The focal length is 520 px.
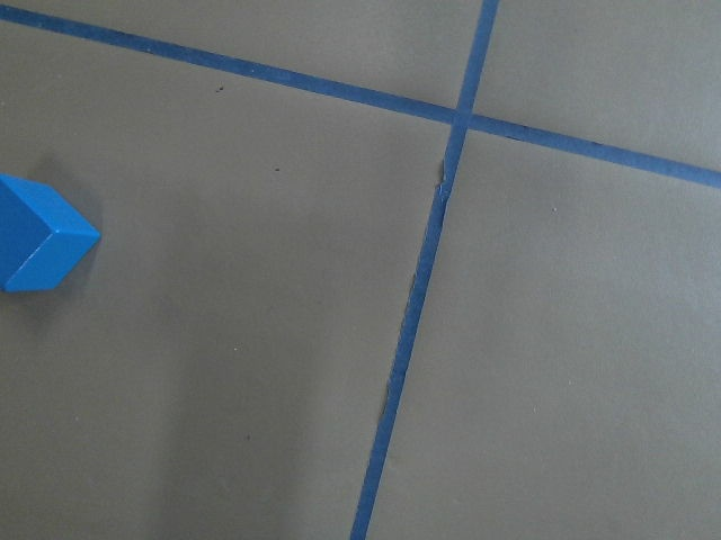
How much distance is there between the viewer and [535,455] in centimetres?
34.0

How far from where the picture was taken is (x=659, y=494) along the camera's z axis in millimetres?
337

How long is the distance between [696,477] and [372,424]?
0.699 feet

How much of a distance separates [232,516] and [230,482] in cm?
2.3

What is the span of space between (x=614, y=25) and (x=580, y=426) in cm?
26.2

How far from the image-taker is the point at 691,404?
1.104 ft

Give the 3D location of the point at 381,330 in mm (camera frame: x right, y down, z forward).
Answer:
(13, 41, 343)

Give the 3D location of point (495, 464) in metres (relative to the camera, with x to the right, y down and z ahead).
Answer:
(0.087, 0.128, 0.341)

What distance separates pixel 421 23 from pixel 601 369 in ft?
0.836

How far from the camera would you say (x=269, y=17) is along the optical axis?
344mm

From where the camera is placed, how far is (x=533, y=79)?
0.339 metres

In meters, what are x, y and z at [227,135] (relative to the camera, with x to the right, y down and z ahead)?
(-0.089, -0.088, 0.345)

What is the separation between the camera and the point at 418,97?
34.1 cm

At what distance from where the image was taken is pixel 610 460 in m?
0.338

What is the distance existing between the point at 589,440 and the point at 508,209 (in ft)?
0.523

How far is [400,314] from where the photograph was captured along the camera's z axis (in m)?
0.342

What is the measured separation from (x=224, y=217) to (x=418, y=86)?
15.4 cm

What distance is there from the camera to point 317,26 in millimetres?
343
